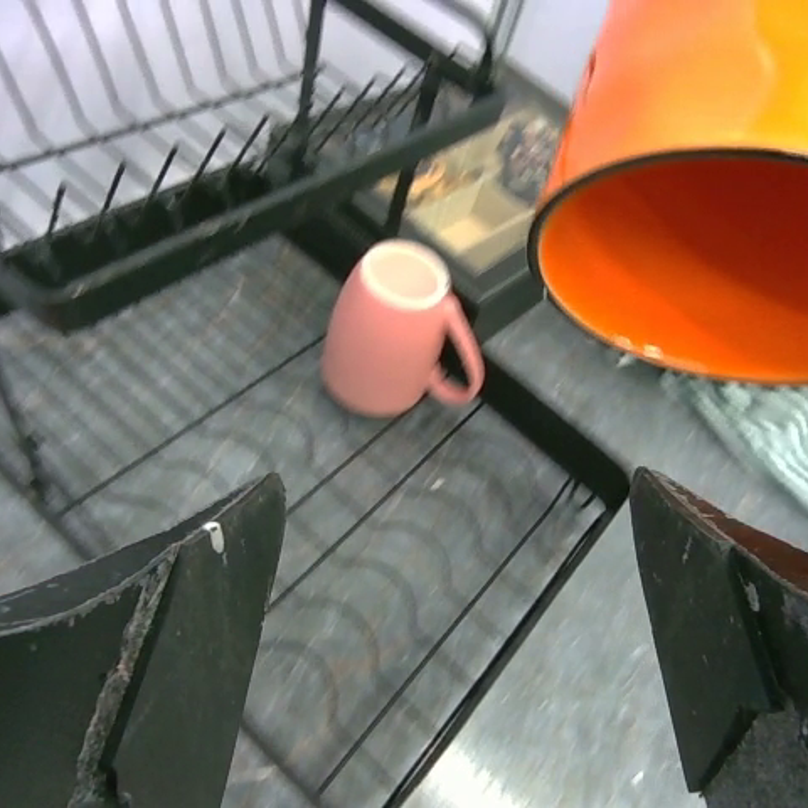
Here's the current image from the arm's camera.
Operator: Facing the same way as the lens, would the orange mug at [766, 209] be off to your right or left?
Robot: right
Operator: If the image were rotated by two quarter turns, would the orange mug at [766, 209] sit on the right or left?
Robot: left
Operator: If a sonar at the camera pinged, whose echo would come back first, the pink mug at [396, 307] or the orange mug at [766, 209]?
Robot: the orange mug
